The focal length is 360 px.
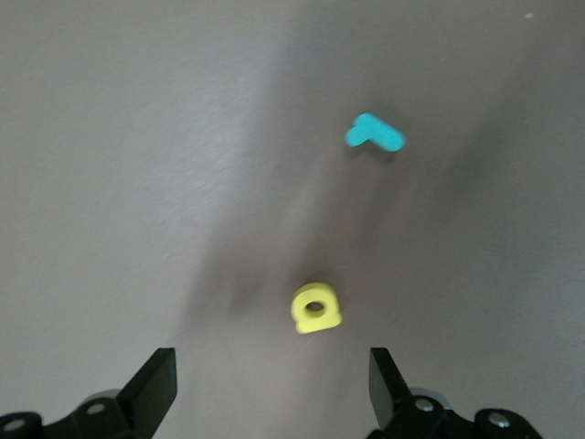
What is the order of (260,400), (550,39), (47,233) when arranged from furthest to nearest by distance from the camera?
(260,400) → (47,233) → (550,39)

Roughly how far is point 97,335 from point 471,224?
0.720 feet

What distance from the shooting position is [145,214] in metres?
0.188

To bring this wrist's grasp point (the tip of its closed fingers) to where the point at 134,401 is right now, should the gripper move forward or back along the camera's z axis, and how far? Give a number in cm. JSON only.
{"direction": "back", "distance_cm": 5.0}

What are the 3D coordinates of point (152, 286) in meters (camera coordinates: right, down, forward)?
(-0.080, 0.035, 0.198)

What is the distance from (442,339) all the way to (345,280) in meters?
0.068

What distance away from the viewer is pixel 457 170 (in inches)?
7.10

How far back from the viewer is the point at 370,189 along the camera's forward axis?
18.3cm

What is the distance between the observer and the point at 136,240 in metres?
0.192

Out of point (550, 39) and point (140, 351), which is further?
point (140, 351)

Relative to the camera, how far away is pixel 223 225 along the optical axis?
18.9cm

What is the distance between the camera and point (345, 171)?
182 mm

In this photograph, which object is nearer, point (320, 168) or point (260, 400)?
point (320, 168)

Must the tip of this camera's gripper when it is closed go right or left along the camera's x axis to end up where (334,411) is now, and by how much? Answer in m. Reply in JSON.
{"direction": "right", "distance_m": 0.034}

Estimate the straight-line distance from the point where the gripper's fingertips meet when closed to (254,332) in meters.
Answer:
0.041

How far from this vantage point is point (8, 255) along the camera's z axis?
0.639 ft

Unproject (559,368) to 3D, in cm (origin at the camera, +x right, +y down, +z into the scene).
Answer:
(15.4, 8.4, 20.5)

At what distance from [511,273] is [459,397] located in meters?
0.082

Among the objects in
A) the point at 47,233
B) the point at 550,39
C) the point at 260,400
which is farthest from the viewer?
the point at 260,400

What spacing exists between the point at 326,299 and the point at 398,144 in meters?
0.088

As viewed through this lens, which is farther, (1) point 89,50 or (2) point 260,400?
(2) point 260,400

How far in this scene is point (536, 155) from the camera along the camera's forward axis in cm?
17.8

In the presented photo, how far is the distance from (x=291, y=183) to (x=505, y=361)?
0.531 feet

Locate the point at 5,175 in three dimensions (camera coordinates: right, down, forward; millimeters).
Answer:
(-152, -25, 185)

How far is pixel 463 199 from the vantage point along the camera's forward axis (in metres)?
0.184

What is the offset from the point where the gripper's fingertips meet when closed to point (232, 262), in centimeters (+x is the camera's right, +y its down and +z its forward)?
(-2.4, -4.1, 2.9)

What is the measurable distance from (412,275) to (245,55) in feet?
0.468
